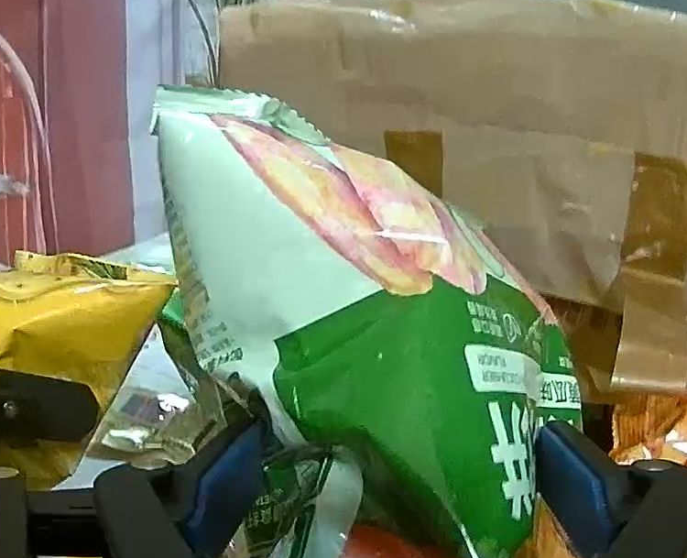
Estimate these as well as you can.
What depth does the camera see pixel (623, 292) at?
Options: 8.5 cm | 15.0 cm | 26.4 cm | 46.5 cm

26.4 cm

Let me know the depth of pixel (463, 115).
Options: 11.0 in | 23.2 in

11.0 in

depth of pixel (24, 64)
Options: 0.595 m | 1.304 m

0.595 m

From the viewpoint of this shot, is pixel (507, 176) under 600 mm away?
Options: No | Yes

Yes

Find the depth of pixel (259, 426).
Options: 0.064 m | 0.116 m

0.116 m

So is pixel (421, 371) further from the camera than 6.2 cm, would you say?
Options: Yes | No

Yes

